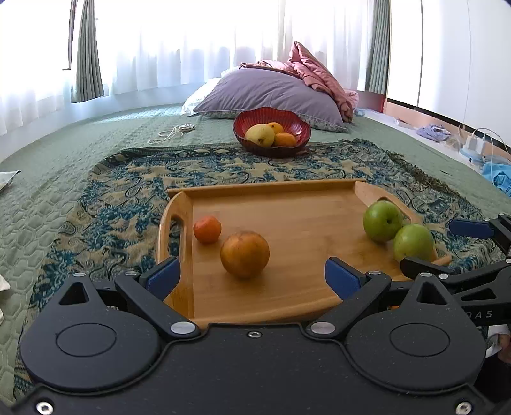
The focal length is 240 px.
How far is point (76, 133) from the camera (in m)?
0.969
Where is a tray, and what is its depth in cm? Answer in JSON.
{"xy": [307, 221], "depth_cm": 34.8}
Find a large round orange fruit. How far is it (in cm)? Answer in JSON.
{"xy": [245, 251], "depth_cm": 22.9}
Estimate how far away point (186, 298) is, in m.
0.215
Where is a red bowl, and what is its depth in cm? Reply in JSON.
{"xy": [265, 114], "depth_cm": 69.8}
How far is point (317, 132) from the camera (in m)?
0.873
